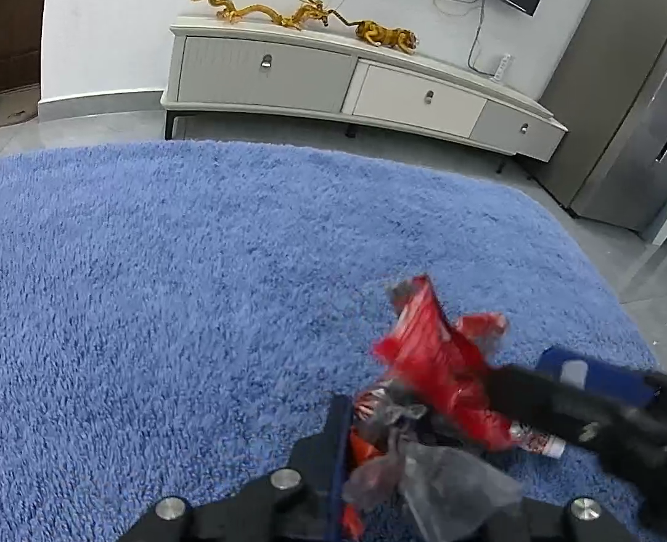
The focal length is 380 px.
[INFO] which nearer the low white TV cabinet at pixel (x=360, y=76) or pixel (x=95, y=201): Pixel (x=95, y=201).
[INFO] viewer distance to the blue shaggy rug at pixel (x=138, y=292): 148 mm.
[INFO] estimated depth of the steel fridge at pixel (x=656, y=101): 1141 mm.
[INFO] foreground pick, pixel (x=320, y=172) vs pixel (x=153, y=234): Pixel (x=153, y=234).
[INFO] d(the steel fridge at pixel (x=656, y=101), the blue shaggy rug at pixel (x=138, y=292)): 2017 mm.
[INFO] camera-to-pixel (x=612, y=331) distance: 211 mm.
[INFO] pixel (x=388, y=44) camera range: 1278 mm.
